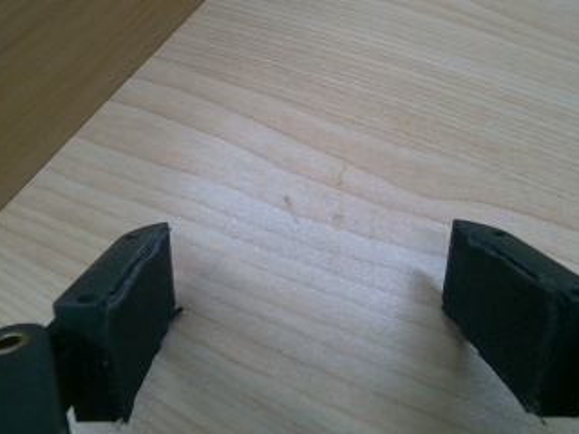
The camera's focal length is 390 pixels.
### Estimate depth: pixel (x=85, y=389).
around 6.0 cm

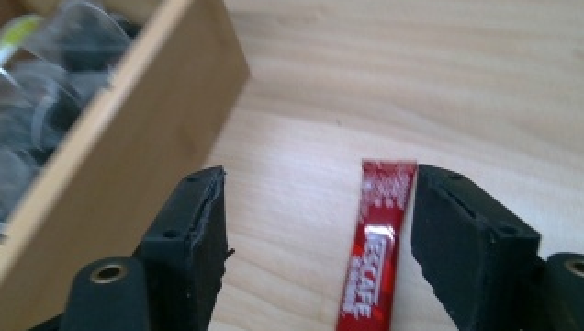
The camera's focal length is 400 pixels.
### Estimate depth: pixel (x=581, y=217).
around 17.5 cm

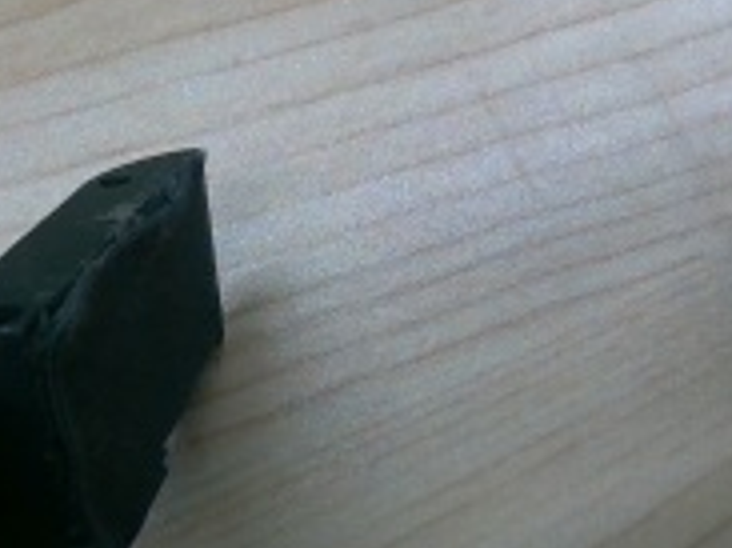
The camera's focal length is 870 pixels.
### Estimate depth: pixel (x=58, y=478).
around 6.5 cm

